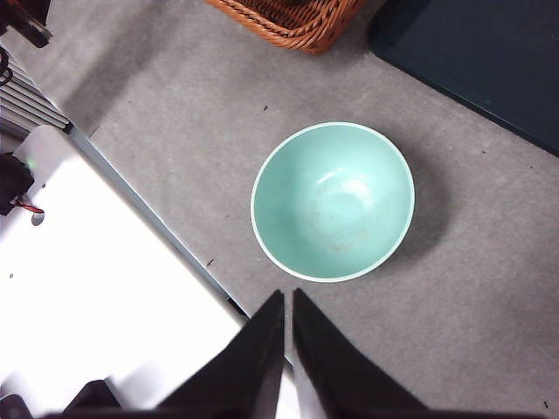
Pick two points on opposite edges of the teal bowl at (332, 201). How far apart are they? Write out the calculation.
True size ≈ 11.8 cm
Edges: (251, 202), (414, 202)
Size in the image = 414 - 251 = 163 px
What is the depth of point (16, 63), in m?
0.538
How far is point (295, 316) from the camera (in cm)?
10.2
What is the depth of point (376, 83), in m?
0.353
